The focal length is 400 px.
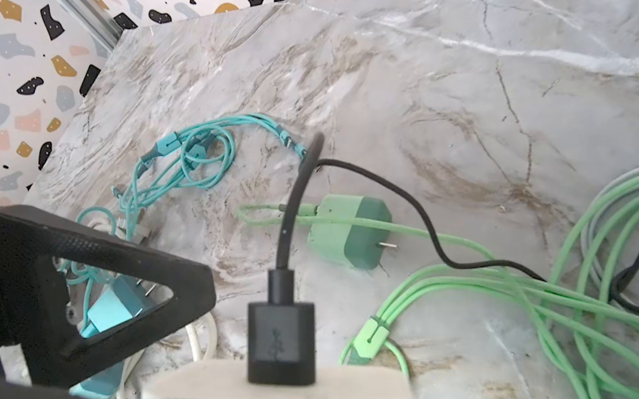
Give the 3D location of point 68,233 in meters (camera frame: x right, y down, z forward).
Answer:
(-0.084, 0.011, 0.127)

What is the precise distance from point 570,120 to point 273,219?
0.695 ft

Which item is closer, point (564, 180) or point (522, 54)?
point (564, 180)

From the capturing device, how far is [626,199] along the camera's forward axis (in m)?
0.235

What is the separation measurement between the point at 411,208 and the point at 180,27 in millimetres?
469

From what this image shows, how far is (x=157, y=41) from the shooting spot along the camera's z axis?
0.610 metres

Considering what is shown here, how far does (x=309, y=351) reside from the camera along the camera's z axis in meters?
0.081

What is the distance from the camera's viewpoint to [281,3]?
49.9cm

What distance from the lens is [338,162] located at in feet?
1.095

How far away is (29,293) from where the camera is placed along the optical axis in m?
0.127

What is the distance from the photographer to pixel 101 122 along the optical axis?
57.2 centimetres

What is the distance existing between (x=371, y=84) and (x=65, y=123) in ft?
1.910

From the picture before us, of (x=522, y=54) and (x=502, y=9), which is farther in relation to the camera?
(x=502, y=9)

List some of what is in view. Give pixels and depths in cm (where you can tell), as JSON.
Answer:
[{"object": "teal plug", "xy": [113, 308]}, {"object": "black cable", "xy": [282, 333]}, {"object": "mint plug", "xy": [347, 231], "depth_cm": 26.6}]

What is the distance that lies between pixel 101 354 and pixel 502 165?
252 mm

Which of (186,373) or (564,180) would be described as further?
(564,180)

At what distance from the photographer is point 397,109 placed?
0.340m

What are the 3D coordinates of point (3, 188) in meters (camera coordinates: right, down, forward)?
(-0.513, -0.016, 0.611)
